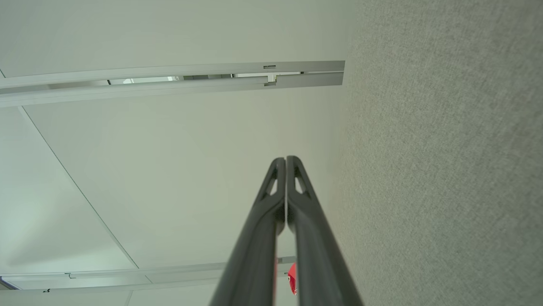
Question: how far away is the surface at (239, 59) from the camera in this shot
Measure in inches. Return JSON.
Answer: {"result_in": 26.0}

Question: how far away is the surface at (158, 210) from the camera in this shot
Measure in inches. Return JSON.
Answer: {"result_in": 40.6}

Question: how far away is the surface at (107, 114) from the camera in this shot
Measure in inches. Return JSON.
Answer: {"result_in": 29.8}

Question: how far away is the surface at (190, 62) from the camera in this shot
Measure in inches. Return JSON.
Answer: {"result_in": 26.2}

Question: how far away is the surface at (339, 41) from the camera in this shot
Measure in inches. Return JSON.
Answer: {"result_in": 24.9}

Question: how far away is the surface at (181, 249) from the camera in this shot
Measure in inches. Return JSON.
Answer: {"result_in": 47.5}

